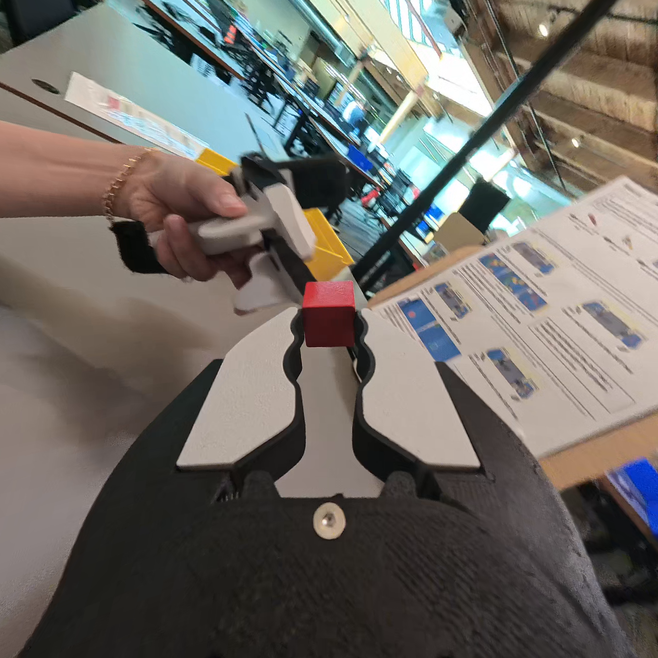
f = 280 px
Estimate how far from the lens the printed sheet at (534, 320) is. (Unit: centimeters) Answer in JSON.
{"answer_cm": 37.5}

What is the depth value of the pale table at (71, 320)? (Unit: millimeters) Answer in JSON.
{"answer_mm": 275}

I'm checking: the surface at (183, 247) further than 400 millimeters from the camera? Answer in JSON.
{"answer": false}

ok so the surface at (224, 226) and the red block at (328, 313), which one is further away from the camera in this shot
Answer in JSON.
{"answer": "surface at (224, 226)"}

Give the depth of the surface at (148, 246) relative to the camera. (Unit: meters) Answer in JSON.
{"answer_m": 0.199}

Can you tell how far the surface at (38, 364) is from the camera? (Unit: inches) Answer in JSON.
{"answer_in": 9.3}

